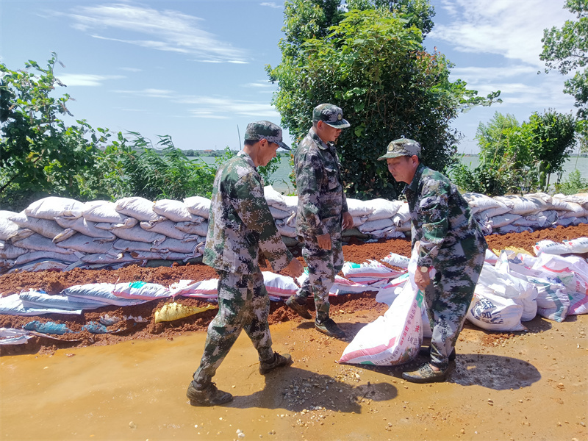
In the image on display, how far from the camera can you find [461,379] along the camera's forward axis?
8.05 feet

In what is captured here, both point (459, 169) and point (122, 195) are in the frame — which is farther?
point (459, 169)

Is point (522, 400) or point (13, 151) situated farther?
point (13, 151)

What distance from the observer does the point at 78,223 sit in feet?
12.6

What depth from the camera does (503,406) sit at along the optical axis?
217 centimetres

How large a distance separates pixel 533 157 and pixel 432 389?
8245 millimetres

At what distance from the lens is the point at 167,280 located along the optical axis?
3.60 meters

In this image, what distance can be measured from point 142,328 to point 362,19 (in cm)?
506

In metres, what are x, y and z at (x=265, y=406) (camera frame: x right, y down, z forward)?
(-0.16, 1.07, 2.18)

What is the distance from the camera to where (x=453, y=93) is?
236 inches

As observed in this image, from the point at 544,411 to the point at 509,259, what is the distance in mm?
1890

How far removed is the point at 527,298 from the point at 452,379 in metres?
1.20

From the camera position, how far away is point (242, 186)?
2.06 meters

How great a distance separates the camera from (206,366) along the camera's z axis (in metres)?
2.16

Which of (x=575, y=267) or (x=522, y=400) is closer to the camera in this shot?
(x=522, y=400)

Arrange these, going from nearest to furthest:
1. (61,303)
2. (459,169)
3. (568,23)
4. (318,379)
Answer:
1. (318,379)
2. (61,303)
3. (459,169)
4. (568,23)

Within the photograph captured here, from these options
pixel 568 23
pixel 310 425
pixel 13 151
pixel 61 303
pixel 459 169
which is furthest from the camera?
pixel 568 23

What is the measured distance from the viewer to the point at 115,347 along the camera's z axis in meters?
3.00

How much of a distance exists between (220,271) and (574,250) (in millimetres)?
4051

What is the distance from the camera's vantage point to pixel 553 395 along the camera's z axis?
7.48 ft

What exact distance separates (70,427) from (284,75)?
5736mm

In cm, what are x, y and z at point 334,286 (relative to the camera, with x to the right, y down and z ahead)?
(40, 64, 367)

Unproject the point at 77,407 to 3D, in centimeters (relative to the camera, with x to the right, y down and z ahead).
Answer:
(-126, 109, 220)
